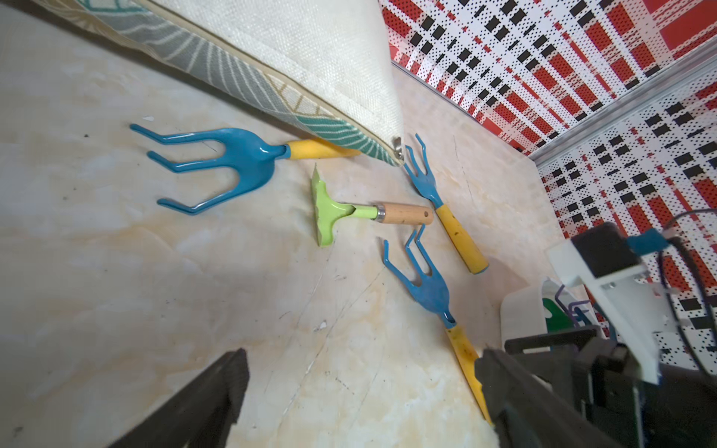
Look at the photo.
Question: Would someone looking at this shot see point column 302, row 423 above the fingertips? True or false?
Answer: False.

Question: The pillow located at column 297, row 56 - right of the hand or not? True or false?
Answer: False.

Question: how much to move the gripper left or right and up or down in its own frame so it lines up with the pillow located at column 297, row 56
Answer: 4.4 cm to the left and 10.4 cm up.

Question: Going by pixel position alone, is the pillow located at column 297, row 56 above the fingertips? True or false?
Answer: True.

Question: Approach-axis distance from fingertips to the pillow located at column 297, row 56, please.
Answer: 13.8 cm.

